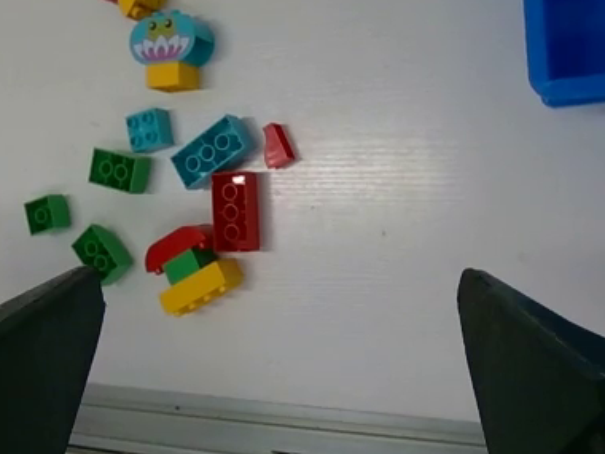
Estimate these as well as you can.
> Should the TCP slide left or right to align with the long red brick? Answer in a sentence.
To grasp the long red brick, the jaws have to slide left.
> Estimate the left/right move needed to align the gripper with the metal rail. Answer in a sentence.
For the fingers to line up with the metal rail, the hand should shift 0.7cm to the right.
> What's the approach-axis offset to the metal rail from the fingertips? Answer in a sentence.
The approach-axis offset between the TCP and the metal rail is 10.3cm.
> How far does the hand have to reach forward to get level with the long red brick? Answer in a sentence.
Along where the gripper points, the separation between its tips and the long red brick is 23.2cm.
